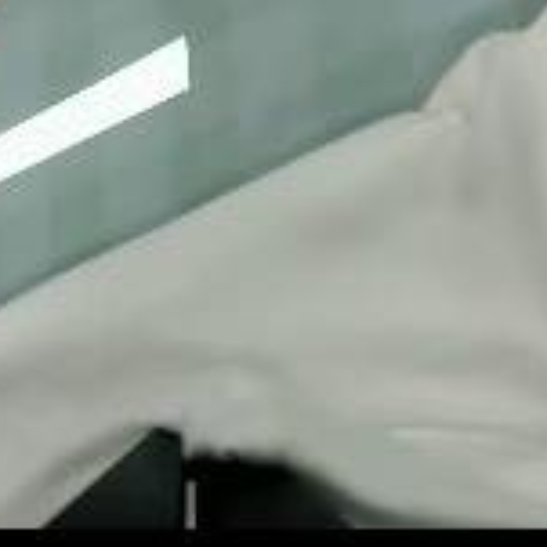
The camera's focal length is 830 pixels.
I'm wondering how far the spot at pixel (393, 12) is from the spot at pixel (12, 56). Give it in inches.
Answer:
~9.0 inches
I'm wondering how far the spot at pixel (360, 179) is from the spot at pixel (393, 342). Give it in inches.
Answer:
~2.5 inches
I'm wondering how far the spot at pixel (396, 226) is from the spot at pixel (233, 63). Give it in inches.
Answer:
~4.5 inches
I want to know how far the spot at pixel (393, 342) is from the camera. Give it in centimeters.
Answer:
~30.6 centimeters
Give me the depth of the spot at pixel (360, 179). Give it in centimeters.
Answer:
~32.0 centimeters
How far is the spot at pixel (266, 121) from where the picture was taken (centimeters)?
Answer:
~35.6 centimeters
